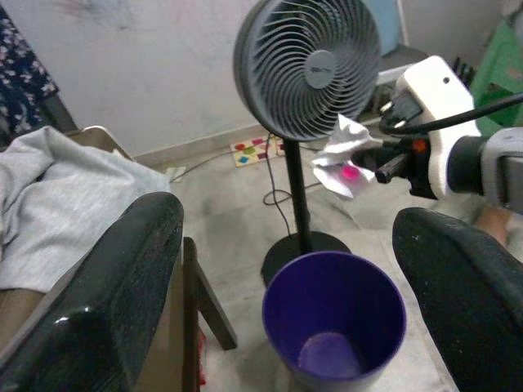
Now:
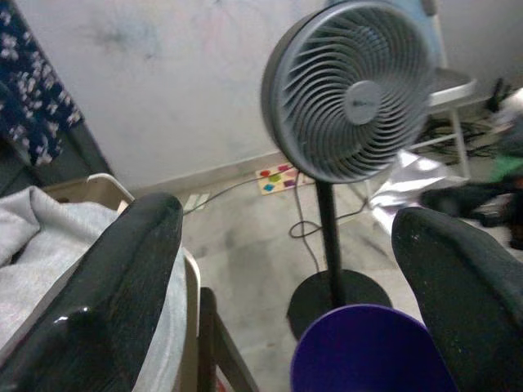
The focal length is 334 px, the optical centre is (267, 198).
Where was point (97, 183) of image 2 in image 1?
[92, 133]
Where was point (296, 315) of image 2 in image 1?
[269, 272]
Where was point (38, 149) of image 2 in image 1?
[17, 117]
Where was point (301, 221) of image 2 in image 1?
[274, 190]
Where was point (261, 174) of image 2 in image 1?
[236, 147]
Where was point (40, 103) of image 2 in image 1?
[13, 72]
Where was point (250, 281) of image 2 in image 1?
[226, 244]
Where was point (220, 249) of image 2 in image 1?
[198, 217]
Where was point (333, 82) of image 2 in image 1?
[295, 50]
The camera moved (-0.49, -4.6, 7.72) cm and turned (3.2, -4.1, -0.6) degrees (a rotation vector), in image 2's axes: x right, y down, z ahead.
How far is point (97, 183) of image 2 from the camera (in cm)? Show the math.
Same point in image 1: (92, 133)
Lens distortion: small
Corrected for the turn = (92, 133) rotated by (-3.2, 4.1, 0.6) degrees = (123, 152)
Parallax in y = 152 − 183 = -31 px
Pixels from centre = 152 − 198 = -46 px
Depth = (focal length × move down − pixels from centre × move ahead) / parallax = (334 × (-4.6) − (-46) × 7.72) / (-31) = (-1536.4 − (-355.12)) / (-31) = -1181.28 / (-31) = 38.1 cm
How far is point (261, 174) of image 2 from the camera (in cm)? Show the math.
Same point in image 1: (236, 147)
Lens distortion: small
Corrected for the turn = (236, 147) rotated by (-3.2, 4.1, 0.6) degrees = (261, 166)
Parallax in y = 166 − 174 = -8 px, too small to triangulate
Estimated depth ≈ 154.0 cm
